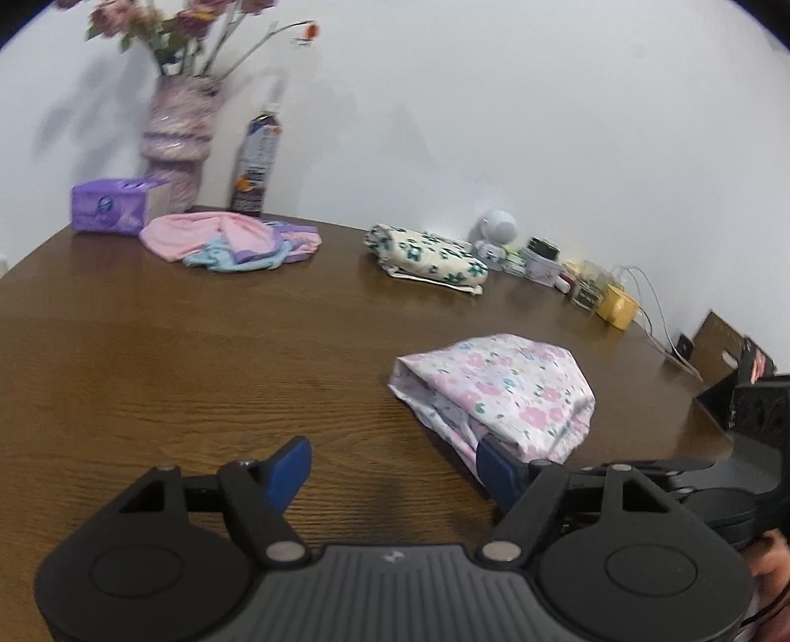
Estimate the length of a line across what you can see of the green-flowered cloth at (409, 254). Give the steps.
Actual span ≈ 20.4 cm
Endpoints: (366, 245), (487, 271)
Span in the image = √((487 - 366)² + (271 - 245)²) = 124 px
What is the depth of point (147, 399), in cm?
20.4
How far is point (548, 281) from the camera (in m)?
0.861
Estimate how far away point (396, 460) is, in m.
0.239
